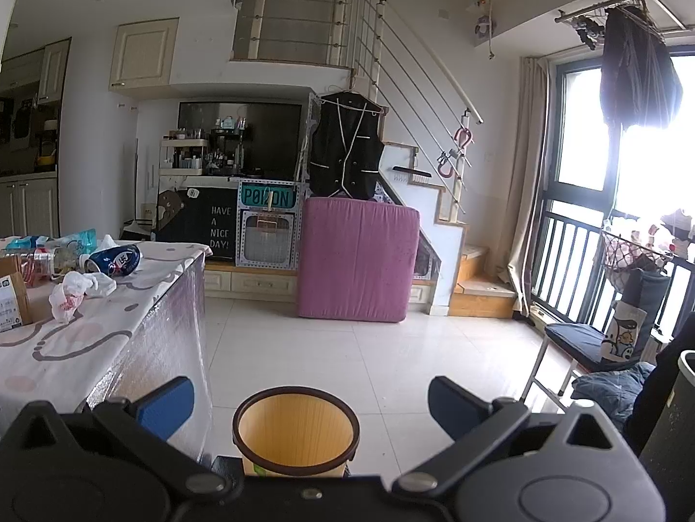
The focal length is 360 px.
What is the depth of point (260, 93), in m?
2.225
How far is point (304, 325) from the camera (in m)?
2.180
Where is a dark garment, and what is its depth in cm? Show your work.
Location: (348, 146)
Edge pixels: (312, 141), (382, 149)
Size in the image = √((382 - 312)² + (149 - 141)²) = 70 px
Physical size ≈ 42.9 cm
Depth = focal length · physical size / size in the image = 360 · 42.9 / 70 = 220.6 cm
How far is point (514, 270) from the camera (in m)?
2.538
